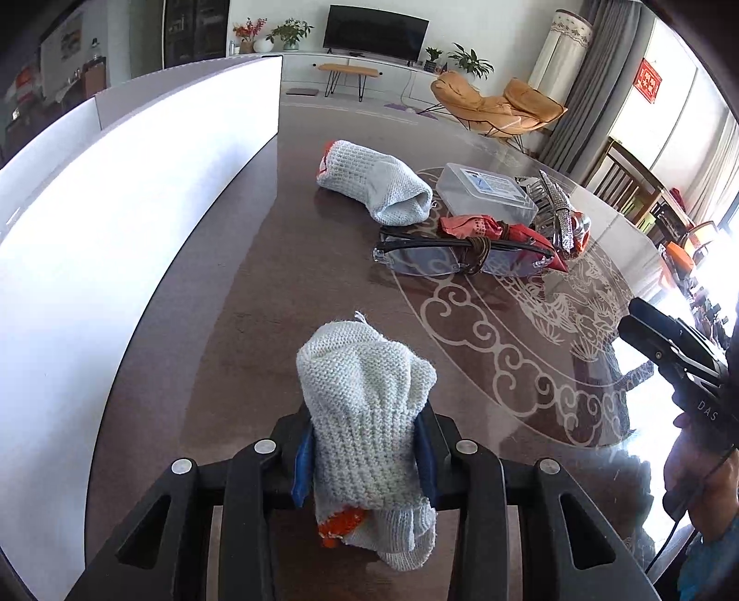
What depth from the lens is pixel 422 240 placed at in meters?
0.17

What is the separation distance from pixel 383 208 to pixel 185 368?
0.507ft

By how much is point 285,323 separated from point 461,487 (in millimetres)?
119

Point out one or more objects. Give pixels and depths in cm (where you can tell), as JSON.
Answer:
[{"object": "white container wall", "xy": [116, 241]}, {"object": "white glove", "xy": [365, 416], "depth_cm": 9.0}]

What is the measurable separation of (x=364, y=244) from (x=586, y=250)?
0.998ft

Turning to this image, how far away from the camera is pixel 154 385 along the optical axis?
0.384 ft

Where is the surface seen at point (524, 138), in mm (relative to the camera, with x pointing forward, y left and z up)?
(1935, -1520, 1709)

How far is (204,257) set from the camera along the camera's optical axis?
165 millimetres

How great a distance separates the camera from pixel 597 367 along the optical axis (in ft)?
0.58

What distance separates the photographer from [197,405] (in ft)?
0.39

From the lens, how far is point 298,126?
0.30 m

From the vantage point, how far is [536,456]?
0.13 meters

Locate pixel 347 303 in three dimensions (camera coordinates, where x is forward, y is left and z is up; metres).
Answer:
(0.164, 0.009, 0.010)

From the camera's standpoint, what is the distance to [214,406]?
0.12 meters

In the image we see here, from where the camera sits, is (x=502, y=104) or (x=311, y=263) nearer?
(x=311, y=263)

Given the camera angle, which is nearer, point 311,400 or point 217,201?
point 311,400

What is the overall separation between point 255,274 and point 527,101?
7.630 feet

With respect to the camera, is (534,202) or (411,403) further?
(534,202)
